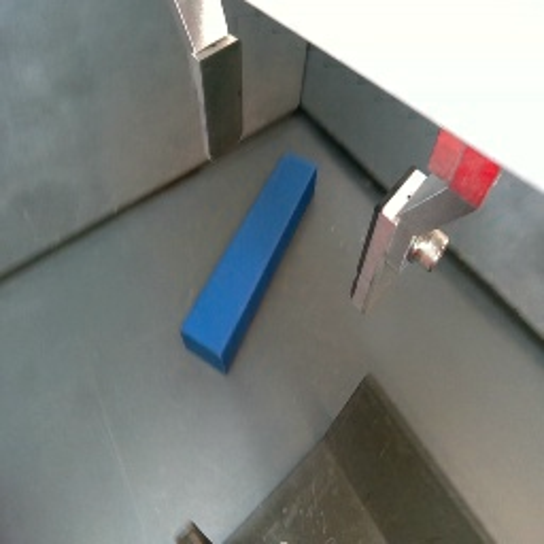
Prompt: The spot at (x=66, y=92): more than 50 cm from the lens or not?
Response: Nope.

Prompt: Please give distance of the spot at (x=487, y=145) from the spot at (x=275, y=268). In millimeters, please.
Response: It's about 193 mm.

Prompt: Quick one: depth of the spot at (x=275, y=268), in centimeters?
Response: It's 25.2 cm away.

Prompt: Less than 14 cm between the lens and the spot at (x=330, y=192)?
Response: Nope.

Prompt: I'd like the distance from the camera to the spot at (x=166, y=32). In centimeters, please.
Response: It's 28.1 cm away.

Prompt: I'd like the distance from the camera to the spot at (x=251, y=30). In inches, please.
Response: 12.2 in or so.

